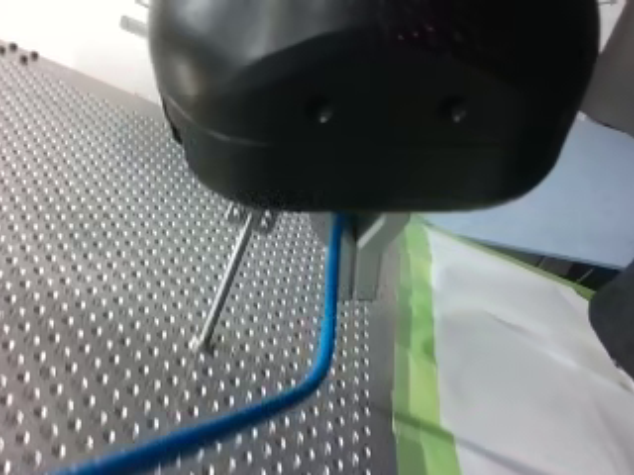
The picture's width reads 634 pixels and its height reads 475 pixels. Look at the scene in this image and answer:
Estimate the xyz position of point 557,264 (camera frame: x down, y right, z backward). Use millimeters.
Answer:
(40, 362, -912)

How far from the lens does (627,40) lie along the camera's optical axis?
1.302 m

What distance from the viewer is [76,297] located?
42.7 centimetres

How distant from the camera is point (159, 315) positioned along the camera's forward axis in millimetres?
445

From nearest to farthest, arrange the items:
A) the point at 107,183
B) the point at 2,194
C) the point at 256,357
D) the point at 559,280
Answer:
the point at 256,357, the point at 2,194, the point at 107,183, the point at 559,280

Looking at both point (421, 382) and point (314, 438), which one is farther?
point (421, 382)

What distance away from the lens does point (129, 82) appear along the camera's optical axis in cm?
129.5

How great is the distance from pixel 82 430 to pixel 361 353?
0.795ft

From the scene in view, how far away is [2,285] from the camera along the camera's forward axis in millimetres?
410

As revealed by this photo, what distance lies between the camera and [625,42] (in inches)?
51.38

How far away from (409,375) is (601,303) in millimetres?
465

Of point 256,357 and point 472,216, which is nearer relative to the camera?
point 256,357

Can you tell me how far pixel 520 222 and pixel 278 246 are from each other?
1.567 feet

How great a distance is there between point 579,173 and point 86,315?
3.062 ft

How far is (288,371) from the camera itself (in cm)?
44.9

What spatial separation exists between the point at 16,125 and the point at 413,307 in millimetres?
446

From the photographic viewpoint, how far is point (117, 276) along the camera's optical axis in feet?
1.543

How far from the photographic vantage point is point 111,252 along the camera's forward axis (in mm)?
492

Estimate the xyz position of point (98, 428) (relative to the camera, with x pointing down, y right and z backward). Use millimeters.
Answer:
(109, -124, -338)

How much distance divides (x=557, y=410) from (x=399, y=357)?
0.578ft

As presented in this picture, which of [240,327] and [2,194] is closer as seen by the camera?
[240,327]

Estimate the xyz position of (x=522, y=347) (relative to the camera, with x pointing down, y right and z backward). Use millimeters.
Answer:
(120, 223, -656)

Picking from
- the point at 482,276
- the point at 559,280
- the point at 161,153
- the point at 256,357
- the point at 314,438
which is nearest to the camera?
the point at 314,438
